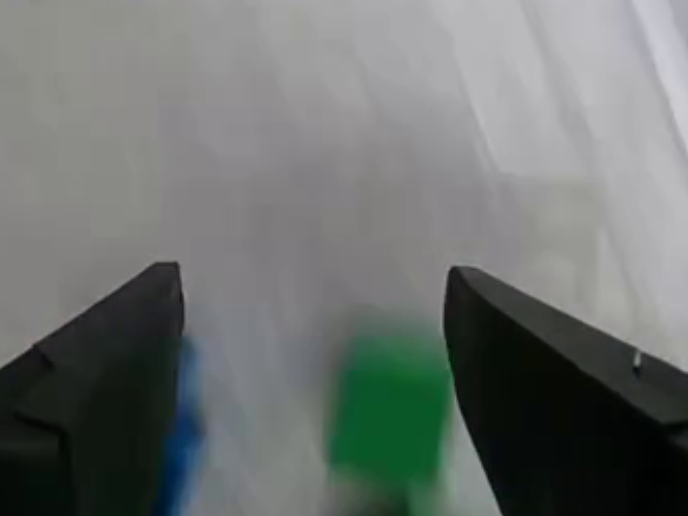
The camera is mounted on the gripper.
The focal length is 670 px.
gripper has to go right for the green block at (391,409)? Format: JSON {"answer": true}
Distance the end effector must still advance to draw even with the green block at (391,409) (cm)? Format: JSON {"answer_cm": 4.5}
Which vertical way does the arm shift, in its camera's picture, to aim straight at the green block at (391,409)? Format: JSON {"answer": "down"}
